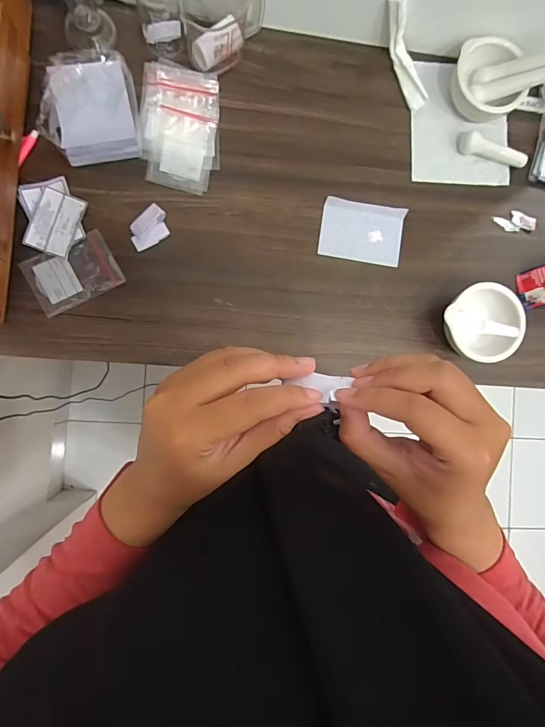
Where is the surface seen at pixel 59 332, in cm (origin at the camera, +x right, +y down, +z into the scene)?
(-25.7, -3.7, 48.6)

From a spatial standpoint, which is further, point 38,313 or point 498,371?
point 498,371

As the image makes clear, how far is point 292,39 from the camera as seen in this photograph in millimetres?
543

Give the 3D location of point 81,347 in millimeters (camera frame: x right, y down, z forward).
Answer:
(-231, -20, 488)

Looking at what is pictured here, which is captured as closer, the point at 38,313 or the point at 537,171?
the point at 38,313

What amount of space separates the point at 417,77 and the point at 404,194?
0.15 metres

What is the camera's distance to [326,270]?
21.03 inches

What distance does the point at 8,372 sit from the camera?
0.84m

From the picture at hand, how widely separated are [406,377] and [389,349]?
349 mm

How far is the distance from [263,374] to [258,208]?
0.39 m

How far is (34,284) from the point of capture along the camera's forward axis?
0.48 meters

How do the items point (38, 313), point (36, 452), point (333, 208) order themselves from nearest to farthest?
point (38, 313) < point (333, 208) < point (36, 452)

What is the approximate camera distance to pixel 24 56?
1.504 ft

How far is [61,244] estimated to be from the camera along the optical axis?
484mm

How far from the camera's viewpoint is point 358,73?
0.55 m

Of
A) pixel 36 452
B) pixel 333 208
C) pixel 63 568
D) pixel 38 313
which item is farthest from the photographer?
pixel 36 452

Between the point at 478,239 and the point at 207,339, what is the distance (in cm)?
39.6

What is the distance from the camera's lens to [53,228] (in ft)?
1.58

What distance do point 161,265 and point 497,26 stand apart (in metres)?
0.59

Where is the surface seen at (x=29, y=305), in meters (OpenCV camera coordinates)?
(-0.289, -0.069, 0.481)

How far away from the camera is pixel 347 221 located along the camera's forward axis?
536mm

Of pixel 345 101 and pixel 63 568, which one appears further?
pixel 345 101

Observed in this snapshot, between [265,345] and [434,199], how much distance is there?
304 mm
